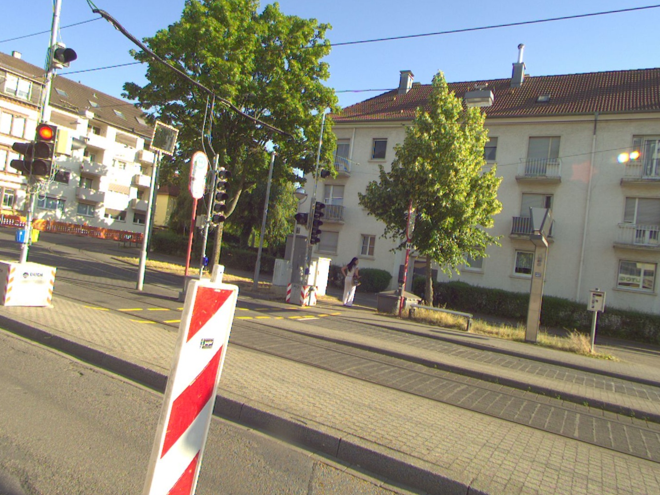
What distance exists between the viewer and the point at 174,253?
31799mm

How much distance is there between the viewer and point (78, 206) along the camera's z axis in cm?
4978

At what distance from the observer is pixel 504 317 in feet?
70.0

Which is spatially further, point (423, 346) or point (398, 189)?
point (398, 189)

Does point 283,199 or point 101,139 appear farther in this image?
point 101,139

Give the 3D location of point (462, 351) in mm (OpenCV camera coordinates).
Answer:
(3014, 2289, 10945)

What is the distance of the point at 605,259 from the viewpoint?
2308 centimetres

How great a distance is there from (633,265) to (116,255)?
88.5 ft

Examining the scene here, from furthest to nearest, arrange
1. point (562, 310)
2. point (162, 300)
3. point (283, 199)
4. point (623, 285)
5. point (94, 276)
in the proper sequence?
point (283, 199)
point (623, 285)
point (562, 310)
point (94, 276)
point (162, 300)

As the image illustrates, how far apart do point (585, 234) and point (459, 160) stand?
43.6 ft

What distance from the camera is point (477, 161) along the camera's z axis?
16.2 m

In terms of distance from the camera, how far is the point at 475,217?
47.3 ft

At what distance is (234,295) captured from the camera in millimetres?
15728

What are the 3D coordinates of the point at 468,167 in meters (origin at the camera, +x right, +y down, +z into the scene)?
(3.94, -2.19, 13.63)

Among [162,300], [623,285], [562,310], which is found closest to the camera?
[162,300]

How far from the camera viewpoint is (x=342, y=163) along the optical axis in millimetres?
30519

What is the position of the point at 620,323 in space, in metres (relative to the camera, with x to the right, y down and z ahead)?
(11.64, 2.93, 19.29)

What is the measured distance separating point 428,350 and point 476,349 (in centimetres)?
177

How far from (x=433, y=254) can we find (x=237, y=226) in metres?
27.0

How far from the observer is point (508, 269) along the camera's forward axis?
2515 centimetres

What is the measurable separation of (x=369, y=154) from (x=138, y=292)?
784 inches

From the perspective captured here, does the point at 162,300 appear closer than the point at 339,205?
Yes

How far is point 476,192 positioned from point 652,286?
12520 mm
